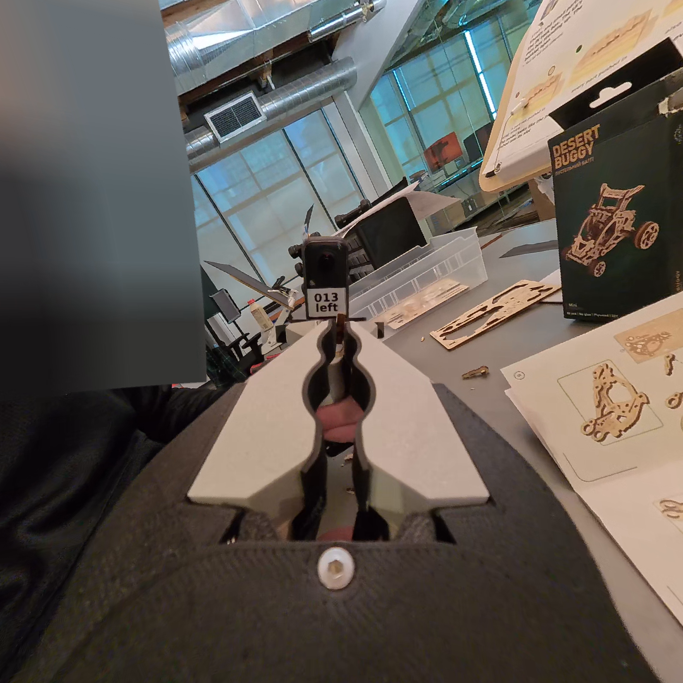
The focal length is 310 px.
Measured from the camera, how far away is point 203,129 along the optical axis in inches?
156.44

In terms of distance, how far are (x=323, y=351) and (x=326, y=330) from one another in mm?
12

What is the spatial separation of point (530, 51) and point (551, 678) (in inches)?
24.26

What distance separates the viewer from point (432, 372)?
1.339 ft

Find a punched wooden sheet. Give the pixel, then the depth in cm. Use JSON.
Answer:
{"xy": [495, 310], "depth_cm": 46.7}

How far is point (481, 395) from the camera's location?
0.314m

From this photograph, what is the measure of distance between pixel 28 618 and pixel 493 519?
238mm

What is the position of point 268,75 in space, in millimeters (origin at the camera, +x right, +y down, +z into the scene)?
(-904, -3274, 3997)

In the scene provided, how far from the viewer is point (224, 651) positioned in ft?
0.129

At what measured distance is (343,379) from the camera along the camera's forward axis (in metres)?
0.243

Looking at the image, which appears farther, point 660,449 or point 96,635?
point 660,449

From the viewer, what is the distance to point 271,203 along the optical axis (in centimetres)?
507.1

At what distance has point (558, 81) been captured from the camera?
0.371 m

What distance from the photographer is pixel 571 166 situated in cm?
29.5

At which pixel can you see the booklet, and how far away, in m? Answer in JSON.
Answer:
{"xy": [611, 403], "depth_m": 0.195}

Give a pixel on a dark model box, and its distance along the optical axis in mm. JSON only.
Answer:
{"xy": [620, 222], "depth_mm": 269}

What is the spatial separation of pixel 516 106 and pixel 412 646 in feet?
1.891

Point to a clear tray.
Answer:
(423, 278)

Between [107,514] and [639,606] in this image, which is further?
[107,514]

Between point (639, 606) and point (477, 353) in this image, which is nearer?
point (639, 606)

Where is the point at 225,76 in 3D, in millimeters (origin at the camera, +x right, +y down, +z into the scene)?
(-1297, -2931, 3580)
